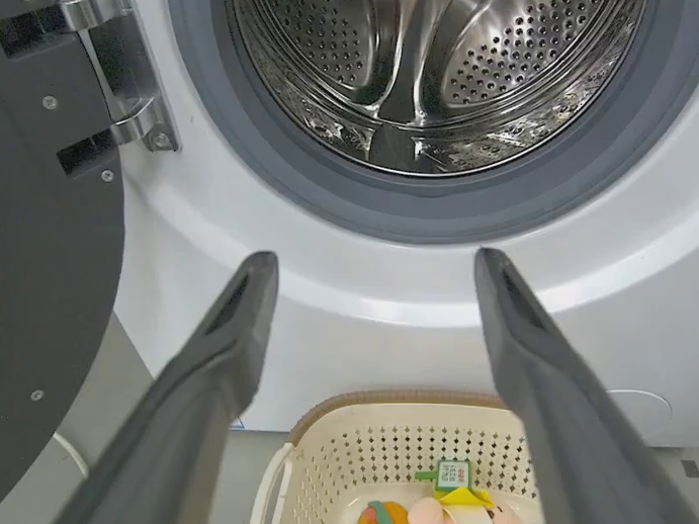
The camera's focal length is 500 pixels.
the surface at (340,418) camera distance (centimeters): 50.1
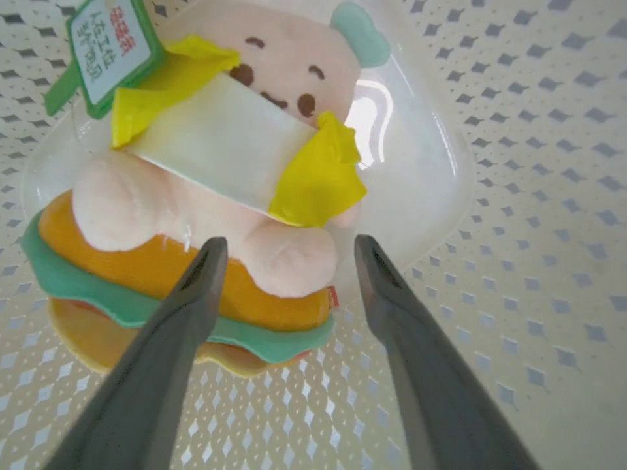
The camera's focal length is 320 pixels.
the surface at (462,171) camera distance (centimeters): 17.5
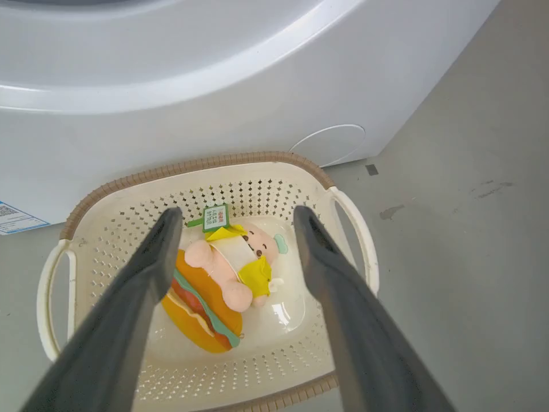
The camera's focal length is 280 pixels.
the surface at (408,242) camera distance (centimeters): 45.8
